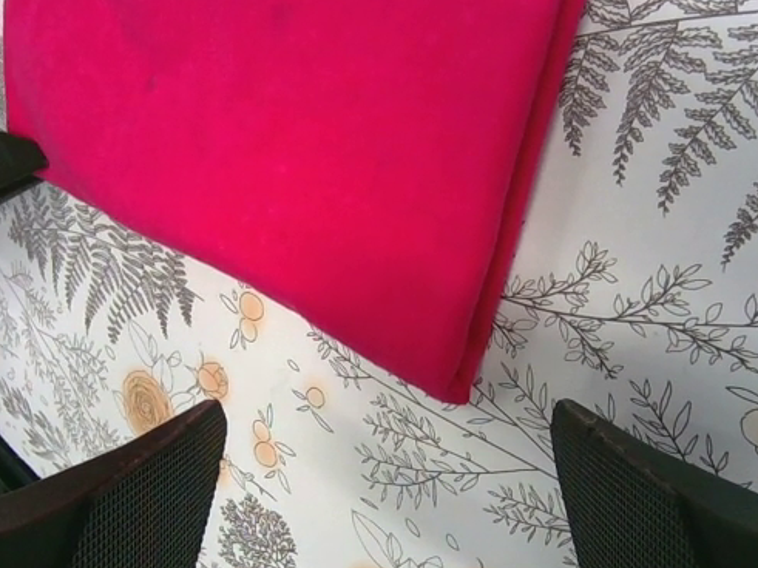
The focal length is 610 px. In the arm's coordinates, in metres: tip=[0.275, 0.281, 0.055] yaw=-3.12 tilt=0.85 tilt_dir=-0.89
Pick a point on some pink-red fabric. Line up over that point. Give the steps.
Pink-red fabric: at (321, 127)
Spot straight below the gripper: (439, 387)
Offset right in the picture ≈ -0.039 m
Offset up in the picture ≈ 0.071 m
Picture right, in the arm's axes = (cos(yaw), sin(yaw)) = (cos(-3.12), sin(-3.12)) = (-1.000, -0.022)
Picture up, in the arm's axes = (-sin(yaw), cos(yaw)) = (0.022, -1.000)
Move = offset right · picture right + offset up · picture up = -0.039 · (-1.000, -0.022) + 0.071 · (0.022, -1.000) = (0.041, -0.070) m
Target = tip + move = (0.275, 0.281) + (0.041, -0.070) = (0.316, 0.211) m
Length of the move = √(0.041² + (-0.070)²) = 0.081 m
Lined up before moving (within 0.02 m)? 0.081 ≥ 0.02, so no
